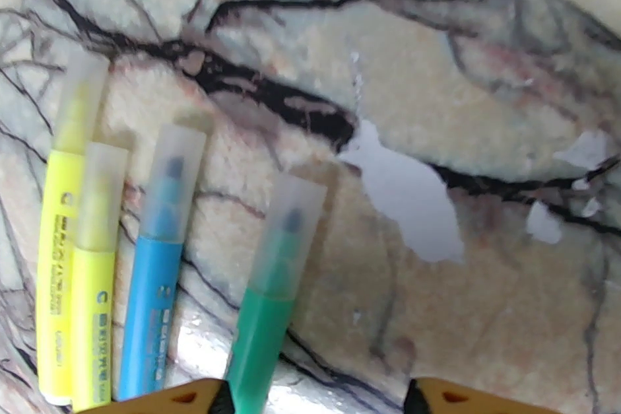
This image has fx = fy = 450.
If the cap @ (86, 72) were slid sideways to the farther side edge of the photo, which edge would it reach, right or left? Answer in JSON.
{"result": "right"}
After a horizontal flip of this frame, like a selfie preview, where would the cap @ (86, 72) appear: left or right? Answer in JSON.
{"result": "right"}
